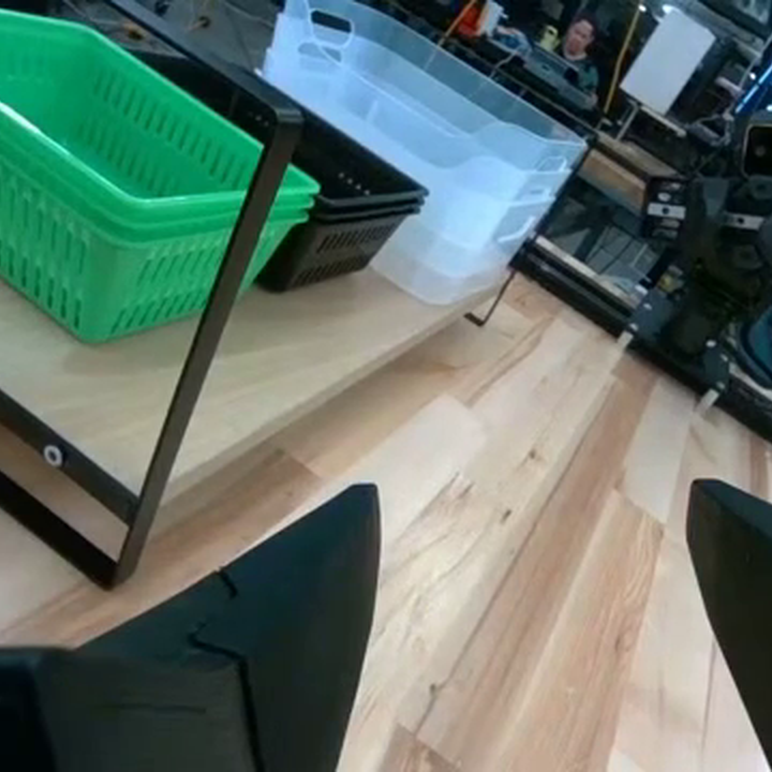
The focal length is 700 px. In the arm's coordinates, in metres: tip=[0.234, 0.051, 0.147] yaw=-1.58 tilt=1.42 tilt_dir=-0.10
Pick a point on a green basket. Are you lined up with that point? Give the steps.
Green basket: at (80, 172)
Spot straight below the gripper: below the image
Gap right in the image: about -0.131 m
Gap up in the image: about 0.147 m
Image right, in the arm's axes = (cos(yaw), sin(yaw)) = (cos(-1.58), sin(-1.58)) = (-0.009, -1.000)
Image up, in the arm's axes = (-sin(yaw), cos(yaw)) = (1.000, -0.009)
Move = gap right * image right + gap up * image up = -0.131 * (-0.009, -1.000) + 0.147 * (1.000, -0.009) = (0.148, 0.130) m
New position = tip + move = (0.234, 0.051) + (0.148, 0.130) = (0.382, 0.181) m
Length of the move = sqrt(0.148^2 + 0.130^2) = 0.197 m
Lined up (within 0.02 m)? 0.197 >= 0.02, so no
